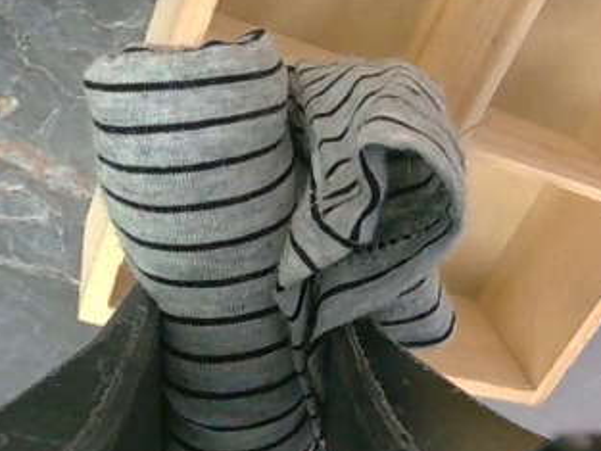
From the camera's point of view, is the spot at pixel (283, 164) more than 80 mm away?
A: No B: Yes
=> B
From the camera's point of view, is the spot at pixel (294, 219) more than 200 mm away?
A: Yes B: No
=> B
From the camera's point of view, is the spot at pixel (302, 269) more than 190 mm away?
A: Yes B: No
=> B
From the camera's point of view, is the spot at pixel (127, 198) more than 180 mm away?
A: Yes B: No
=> B
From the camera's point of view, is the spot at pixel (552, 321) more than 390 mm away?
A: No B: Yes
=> A
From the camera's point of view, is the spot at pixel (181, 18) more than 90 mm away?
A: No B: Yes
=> B
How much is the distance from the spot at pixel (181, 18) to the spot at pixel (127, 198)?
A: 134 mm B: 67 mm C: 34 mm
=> B
